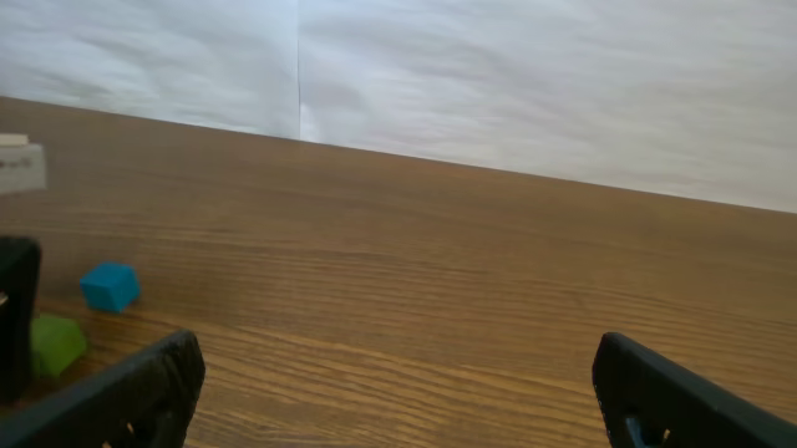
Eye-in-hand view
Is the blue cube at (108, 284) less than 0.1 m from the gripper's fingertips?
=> no
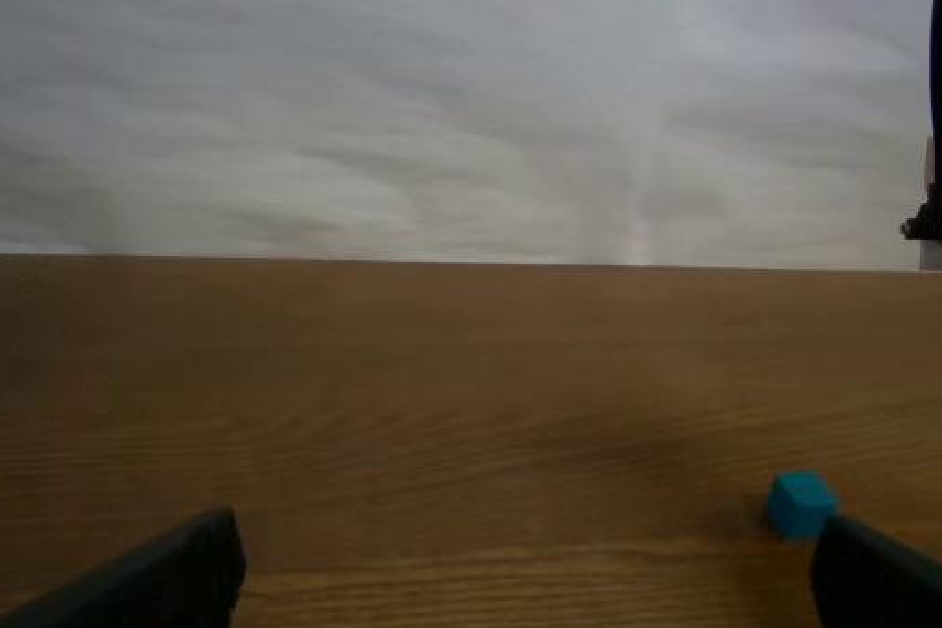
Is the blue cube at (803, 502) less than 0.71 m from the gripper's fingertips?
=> yes
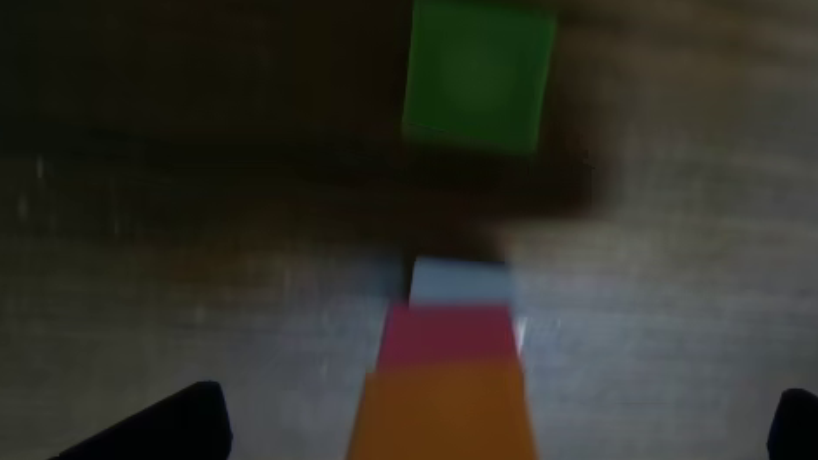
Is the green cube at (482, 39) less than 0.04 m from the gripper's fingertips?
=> no
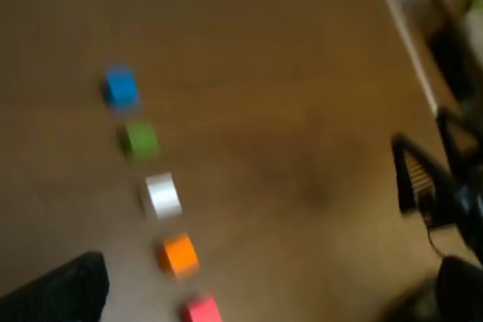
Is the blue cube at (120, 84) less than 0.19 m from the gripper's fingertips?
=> no
